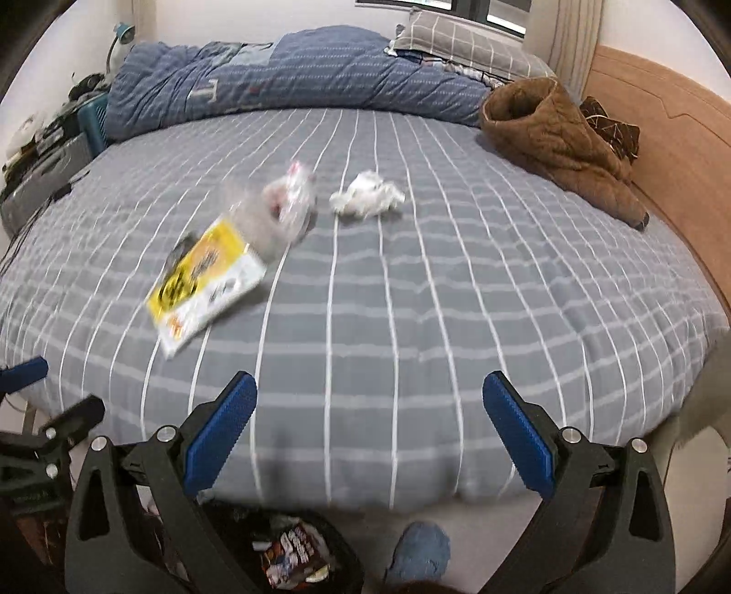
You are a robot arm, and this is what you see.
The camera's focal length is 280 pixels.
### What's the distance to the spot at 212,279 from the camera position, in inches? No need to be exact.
Its depth is about 8 inches.

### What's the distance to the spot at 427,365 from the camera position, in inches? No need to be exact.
Its depth is about 8 inches.

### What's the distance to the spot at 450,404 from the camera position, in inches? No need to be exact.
Its depth is about 7 inches.

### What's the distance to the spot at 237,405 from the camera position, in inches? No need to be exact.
Its depth is about 3 inches.

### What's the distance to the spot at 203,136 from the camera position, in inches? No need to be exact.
Its depth is about 23 inches.

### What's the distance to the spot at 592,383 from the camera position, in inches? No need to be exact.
Its depth is about 8 inches.

